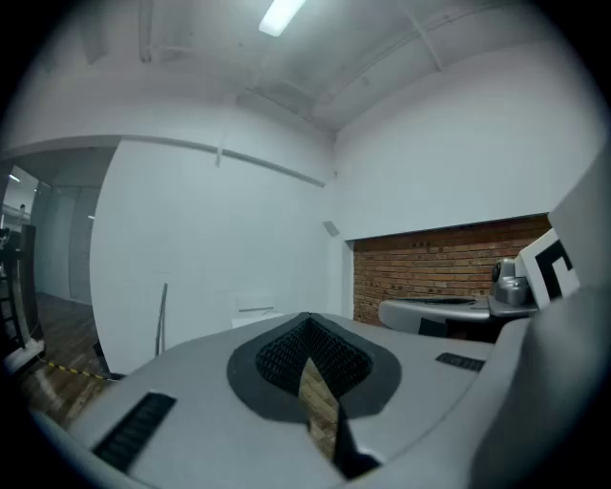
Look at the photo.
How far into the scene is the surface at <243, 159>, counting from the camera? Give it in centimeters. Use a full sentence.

The estimated depth of the surface at <243, 159> from the camera is 118.6 centimeters.

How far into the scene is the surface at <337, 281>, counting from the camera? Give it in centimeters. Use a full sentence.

The estimated depth of the surface at <337, 281> from the camera is 158.4 centimeters.

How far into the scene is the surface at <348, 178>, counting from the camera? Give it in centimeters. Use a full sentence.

The estimated depth of the surface at <348, 178> from the camera is 163.3 centimeters.

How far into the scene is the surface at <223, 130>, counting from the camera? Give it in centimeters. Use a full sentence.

The estimated depth of the surface at <223, 130> from the camera is 103.4 centimeters.

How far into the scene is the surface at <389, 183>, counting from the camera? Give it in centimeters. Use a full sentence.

The estimated depth of the surface at <389, 183> from the camera is 122.8 centimeters.

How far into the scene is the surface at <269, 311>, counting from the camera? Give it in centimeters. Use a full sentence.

The estimated depth of the surface at <269, 311> from the camera is 118.7 centimeters.

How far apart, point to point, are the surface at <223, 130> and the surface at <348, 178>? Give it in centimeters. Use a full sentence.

Measured point to point, the surface at <223, 130> and the surface at <348, 178> are 144.5 centimeters apart.

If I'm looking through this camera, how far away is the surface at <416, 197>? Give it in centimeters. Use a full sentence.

The z-distance from the camera to the surface at <416, 197> is 103.3 centimeters.

